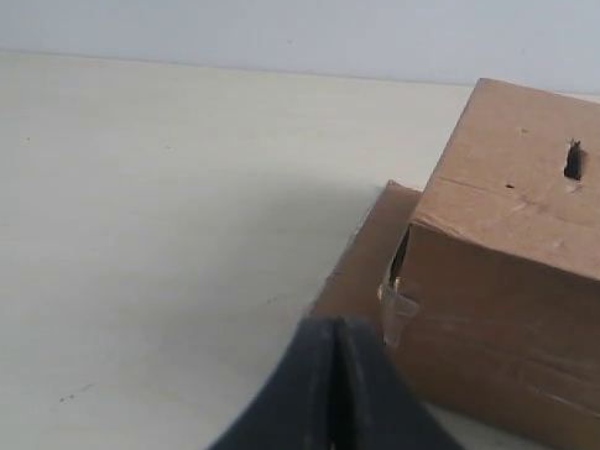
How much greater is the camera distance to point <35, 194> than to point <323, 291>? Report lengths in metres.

0.075 meters

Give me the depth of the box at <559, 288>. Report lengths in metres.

0.260 meters

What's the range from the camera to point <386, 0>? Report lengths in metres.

0.621 meters

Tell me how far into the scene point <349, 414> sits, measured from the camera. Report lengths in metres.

0.087 meters

